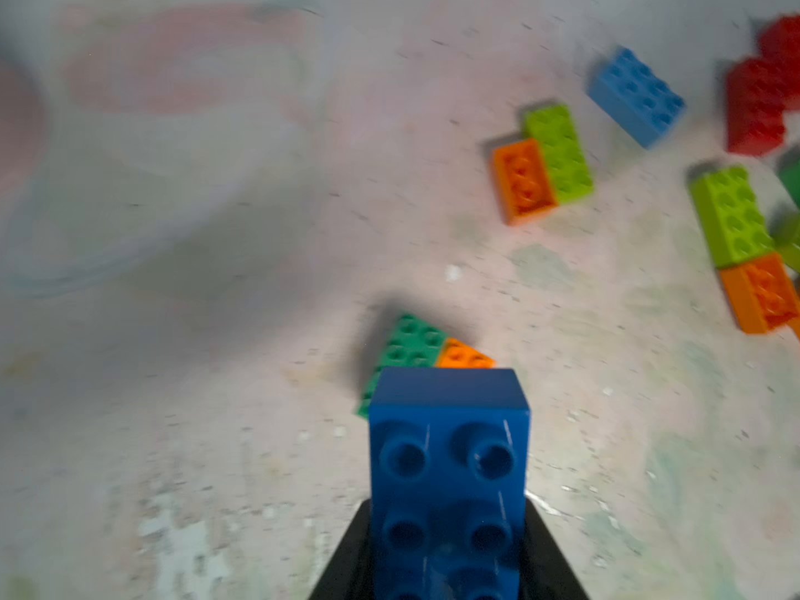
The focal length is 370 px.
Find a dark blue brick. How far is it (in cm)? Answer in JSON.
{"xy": [448, 453], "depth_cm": 7.2}
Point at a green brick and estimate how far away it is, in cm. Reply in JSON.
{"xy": [411, 342], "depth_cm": 22.2}
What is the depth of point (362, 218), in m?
0.267
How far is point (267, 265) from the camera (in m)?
0.259
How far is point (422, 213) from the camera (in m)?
0.270
